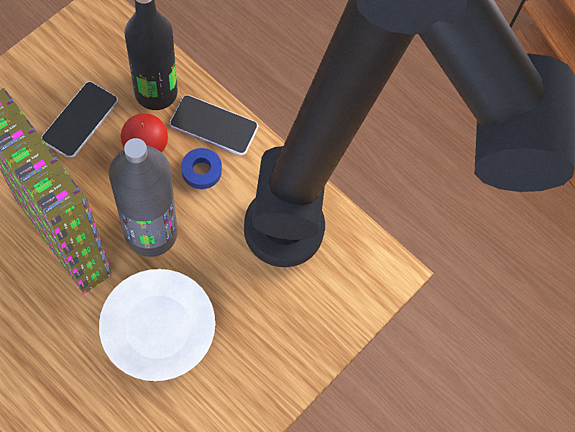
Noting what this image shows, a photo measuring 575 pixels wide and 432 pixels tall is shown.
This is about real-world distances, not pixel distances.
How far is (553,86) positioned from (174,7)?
1.98m

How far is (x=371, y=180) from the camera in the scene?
2.60 meters

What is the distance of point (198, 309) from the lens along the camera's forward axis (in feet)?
4.87

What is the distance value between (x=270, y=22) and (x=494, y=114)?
1.91 metres

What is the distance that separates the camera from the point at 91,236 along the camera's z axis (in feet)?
4.35

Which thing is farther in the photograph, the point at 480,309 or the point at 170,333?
the point at 480,309

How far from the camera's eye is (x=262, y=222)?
4.565 ft

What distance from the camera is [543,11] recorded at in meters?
2.47

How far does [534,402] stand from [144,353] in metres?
1.29

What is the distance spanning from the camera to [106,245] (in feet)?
5.01

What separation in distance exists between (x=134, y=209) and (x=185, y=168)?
0.24m

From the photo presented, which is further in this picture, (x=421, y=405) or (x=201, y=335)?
(x=421, y=405)

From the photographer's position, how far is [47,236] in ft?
4.65

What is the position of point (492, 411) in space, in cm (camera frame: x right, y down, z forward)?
(52.5, 49.9, 237.1)

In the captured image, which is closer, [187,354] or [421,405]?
[187,354]

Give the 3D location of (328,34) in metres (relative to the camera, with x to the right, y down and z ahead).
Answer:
(0.121, -0.542, 2.770)

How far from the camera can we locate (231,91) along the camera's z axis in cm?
267.4
